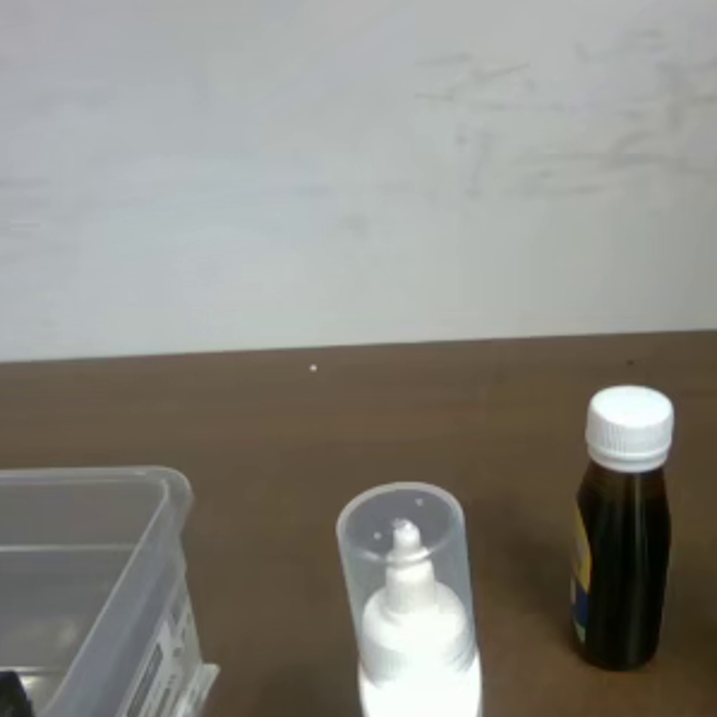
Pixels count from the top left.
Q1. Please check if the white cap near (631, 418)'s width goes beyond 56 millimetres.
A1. no

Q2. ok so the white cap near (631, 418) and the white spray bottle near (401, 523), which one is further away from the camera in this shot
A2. white cap

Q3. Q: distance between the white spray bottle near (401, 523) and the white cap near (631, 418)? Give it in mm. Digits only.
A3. 124

